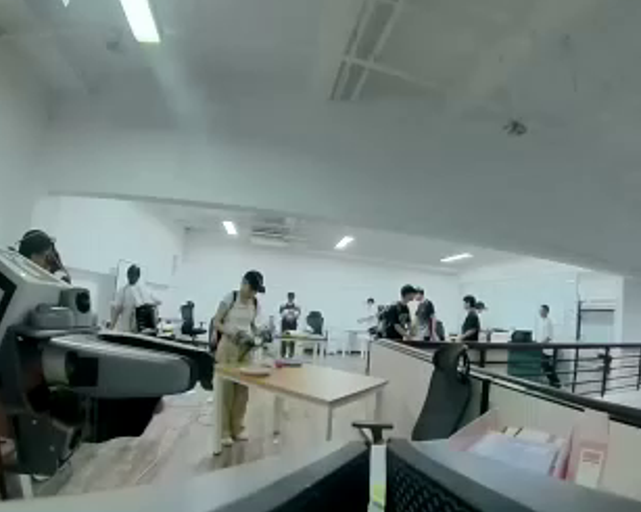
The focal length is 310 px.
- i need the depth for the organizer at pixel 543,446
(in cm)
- 54.4cm.
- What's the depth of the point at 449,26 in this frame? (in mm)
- 2131mm.
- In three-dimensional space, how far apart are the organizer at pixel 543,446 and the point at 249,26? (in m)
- 3.221m.
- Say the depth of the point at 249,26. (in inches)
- 94.0in.
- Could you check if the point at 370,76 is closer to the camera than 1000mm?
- Nope.
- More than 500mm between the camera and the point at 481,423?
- Yep.
